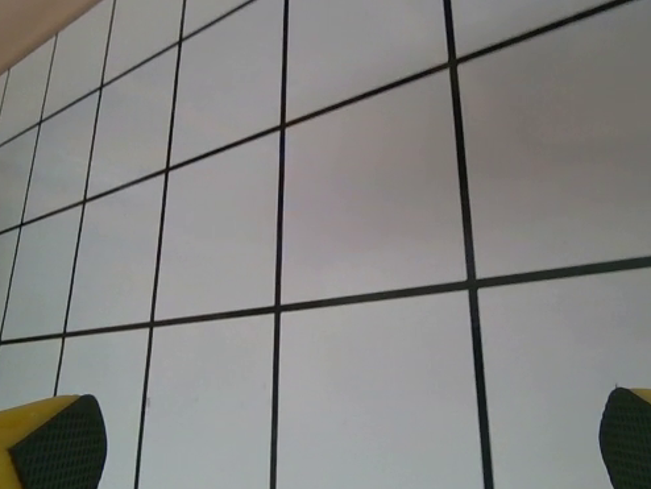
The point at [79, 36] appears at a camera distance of 47.6 centimetres.
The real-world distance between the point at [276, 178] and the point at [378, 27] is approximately 9.4 centimetres.
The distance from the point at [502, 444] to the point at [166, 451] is 18.2 centimetres.
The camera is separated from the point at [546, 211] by 18.9 centimetres.
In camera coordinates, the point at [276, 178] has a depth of 27.8 centimetres.
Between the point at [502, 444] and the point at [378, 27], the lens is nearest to the point at [502, 444].
